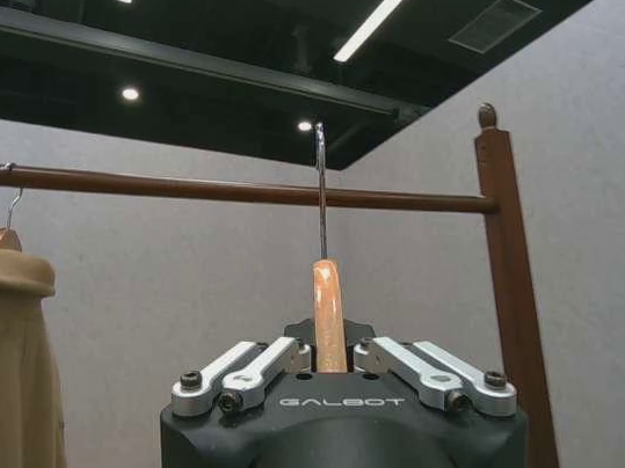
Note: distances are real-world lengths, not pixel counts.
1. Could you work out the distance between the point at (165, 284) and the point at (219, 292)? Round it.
0.2 metres.
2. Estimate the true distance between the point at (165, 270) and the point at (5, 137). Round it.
0.6 metres.
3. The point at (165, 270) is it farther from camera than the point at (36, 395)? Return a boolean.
True
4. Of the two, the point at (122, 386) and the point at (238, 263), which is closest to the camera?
The point at (122, 386).
